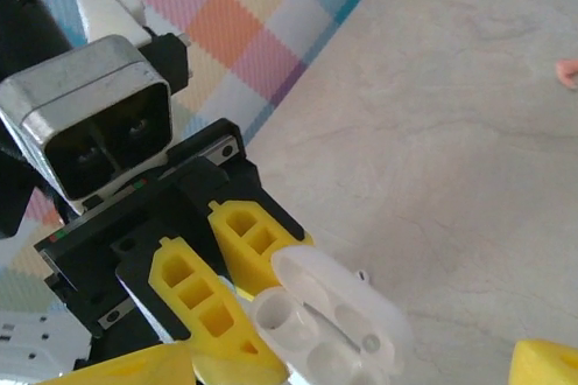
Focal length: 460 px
[request] Measuring sideways from the pink earbud @ [570, 70], which edge of the frame, left or right, could a ruler reach in the shortest distance?
[reply] right
[request] If the camera rolled a full turn around its lens axis, which side of the image would the pink earbud @ [570, 70] be on, right or left?
[reply] right
